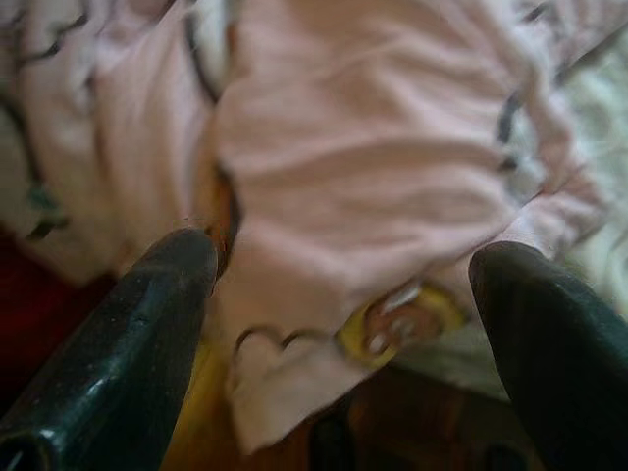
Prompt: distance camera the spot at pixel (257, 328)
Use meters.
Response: The camera is 0.25 m from the spot at pixel (257, 328).

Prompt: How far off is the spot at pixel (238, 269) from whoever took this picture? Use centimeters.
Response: 25 cm.

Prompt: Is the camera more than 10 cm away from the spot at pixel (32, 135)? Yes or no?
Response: Yes

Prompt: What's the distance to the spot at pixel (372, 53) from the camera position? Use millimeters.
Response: The spot at pixel (372, 53) sits about 230 mm away.

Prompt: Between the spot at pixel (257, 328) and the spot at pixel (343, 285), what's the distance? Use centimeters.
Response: approx 7 cm

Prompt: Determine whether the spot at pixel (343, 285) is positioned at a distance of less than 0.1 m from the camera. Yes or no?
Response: No

